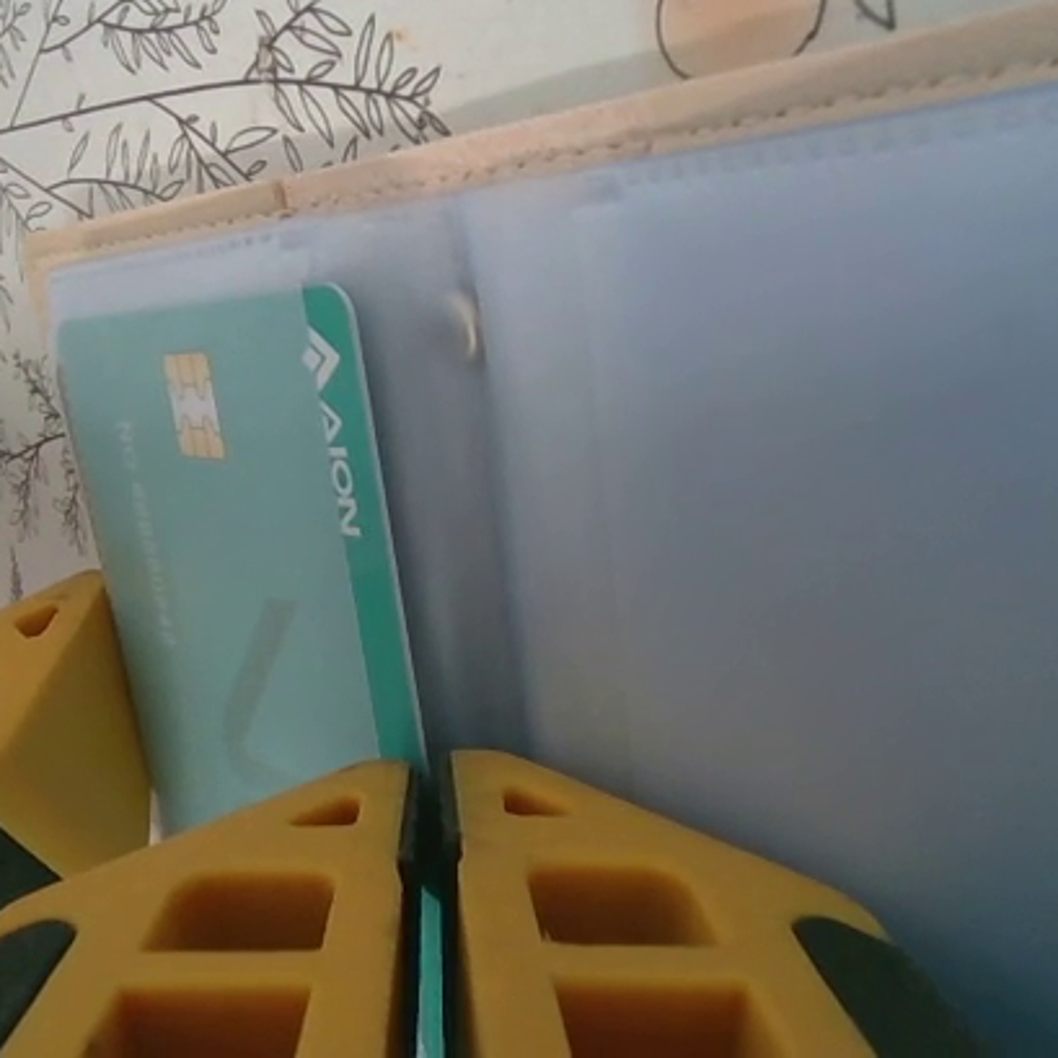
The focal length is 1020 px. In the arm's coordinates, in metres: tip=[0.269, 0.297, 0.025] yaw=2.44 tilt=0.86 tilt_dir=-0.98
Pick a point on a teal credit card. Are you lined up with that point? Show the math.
Teal credit card: at (257, 567)
Spot straight below the gripper: (495, 771)
Error right in the picture ~ -0.024 m
Error up in the picture ~ 0.018 m
Picture right, in the arm's axes = (cos(yaw), sin(yaw)) = (cos(2.44), sin(2.44)) = (-0.764, 0.645)
Picture up, in the arm's axes = (-sin(yaw), cos(yaw)) = (-0.645, -0.764)
Move = error right * picture right + error up * picture up = -0.024 * (-0.764, 0.645) + 0.018 * (-0.645, -0.764) = (0.007, -0.029) m
Goal = tip + move = (0.269, 0.297) + (0.007, -0.029) = (0.276, 0.268) m
Distance to move = sqrt(0.007**2 + (-0.029)**2) = 0.030 m
Lined up (within 0.02 m)? 0.030 >= 0.02, so no
